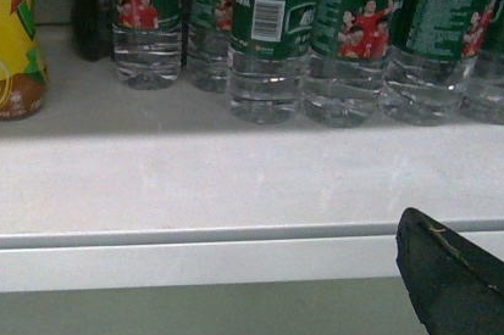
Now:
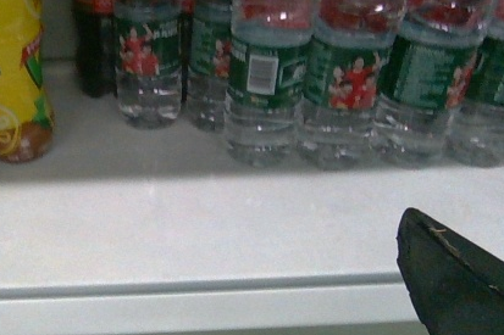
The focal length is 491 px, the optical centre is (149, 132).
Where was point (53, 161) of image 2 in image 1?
[46, 118]
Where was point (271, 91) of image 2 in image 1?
[277, 38]
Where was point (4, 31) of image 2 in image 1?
out of view
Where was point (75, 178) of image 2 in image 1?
[69, 134]
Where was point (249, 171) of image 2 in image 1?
[253, 128]
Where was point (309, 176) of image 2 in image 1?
[316, 132]
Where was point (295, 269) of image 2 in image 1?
[304, 221]
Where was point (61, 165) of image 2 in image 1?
[55, 122]
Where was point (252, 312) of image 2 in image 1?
[257, 265]
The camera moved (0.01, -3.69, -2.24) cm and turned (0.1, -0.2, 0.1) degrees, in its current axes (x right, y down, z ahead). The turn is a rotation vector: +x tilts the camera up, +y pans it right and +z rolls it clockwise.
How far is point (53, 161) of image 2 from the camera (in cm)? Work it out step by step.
In image 1: (46, 118)
Lens distortion: small
Without the rotation = (46, 118) rotated by (-0.1, 0.2, -0.1) degrees = (48, 119)
Parallax in y = 119 - 161 = -42 px
Pixels from centre = 119 - 132 = -13 px
Depth = (focal length * move down - pixels from centre * move ahead) / parallax = (491 * (-3.69) - (-13) * (-2.24)) / (-42) = (-1811.79 - 29.12) / (-42) = -1840.91 / (-42) = 43.8 cm
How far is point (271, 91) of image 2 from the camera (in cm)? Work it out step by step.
In image 1: (277, 38)
Lens distortion: small
Without the rotation = (277, 38) rotated by (-0.1, 0.2, -0.1) degrees = (279, 39)
Parallax in y = 39 - 91 = -52 px
Pixels from centre = 39 - 132 = -93 px
Depth = (focal length * move down - pixels from centre * move ahead) / parallax = (491 * (-3.69) - (-93) * (-2.24)) / (-52) = (-1811.79 - 208.32) / (-52) = -2020.11 / (-52) = 38.8 cm
